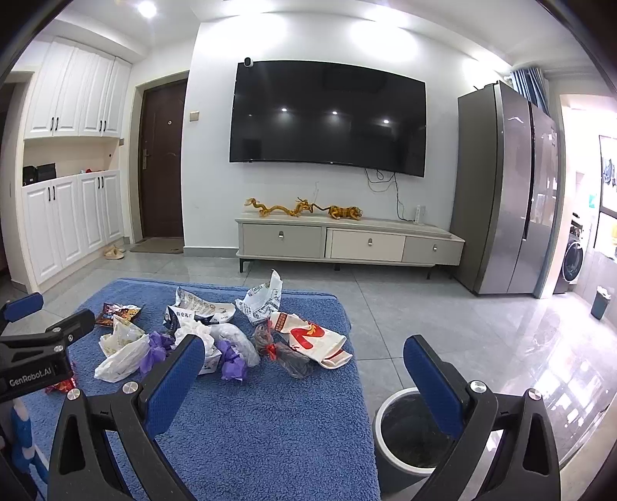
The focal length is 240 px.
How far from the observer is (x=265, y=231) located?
1610mm

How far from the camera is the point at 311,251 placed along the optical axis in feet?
5.52

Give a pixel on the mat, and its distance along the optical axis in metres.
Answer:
(270, 423), 0.225 metres

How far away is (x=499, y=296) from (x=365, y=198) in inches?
58.49

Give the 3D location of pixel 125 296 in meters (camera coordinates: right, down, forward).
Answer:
(-0.413, 0.065, 0.429)

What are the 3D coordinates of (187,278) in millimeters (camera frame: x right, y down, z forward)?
(-859, 68, 1581)

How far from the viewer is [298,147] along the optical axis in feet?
5.27

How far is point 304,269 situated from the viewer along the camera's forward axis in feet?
6.12

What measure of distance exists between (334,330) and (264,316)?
123 mm

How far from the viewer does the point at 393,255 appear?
1.71 metres

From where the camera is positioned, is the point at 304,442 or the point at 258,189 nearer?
the point at 304,442

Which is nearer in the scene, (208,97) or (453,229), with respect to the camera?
(208,97)

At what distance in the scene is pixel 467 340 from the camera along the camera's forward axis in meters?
1.05

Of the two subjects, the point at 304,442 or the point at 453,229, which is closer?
the point at 304,442

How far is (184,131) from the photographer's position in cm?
157.2

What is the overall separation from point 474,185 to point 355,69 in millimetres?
1336

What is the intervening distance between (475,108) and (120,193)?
3709mm

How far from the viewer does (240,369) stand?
0.27m
